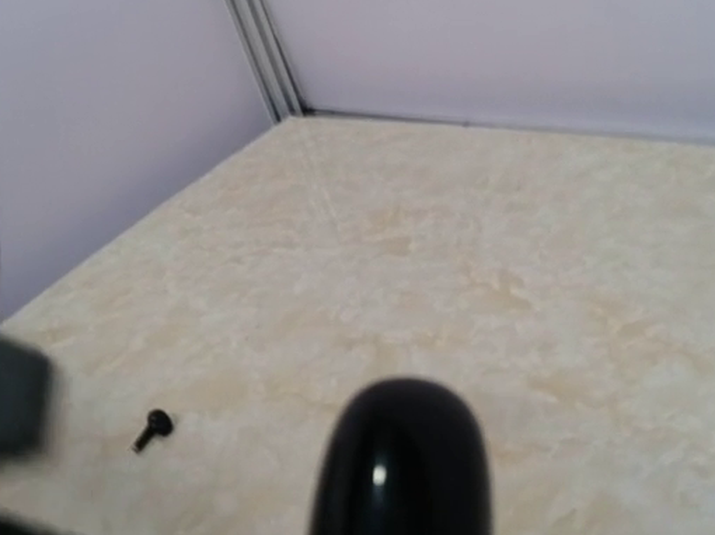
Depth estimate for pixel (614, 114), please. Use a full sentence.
The distance between the lens and pixel (614, 114) is 61.3 centimeters.

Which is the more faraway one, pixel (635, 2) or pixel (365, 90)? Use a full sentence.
Of the pair pixel (635, 2) and pixel (365, 90), the one farther out is pixel (365, 90).

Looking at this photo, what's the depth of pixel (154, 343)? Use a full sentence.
From the viewpoint of this photo, pixel (154, 343) is 54.7 centimeters away.

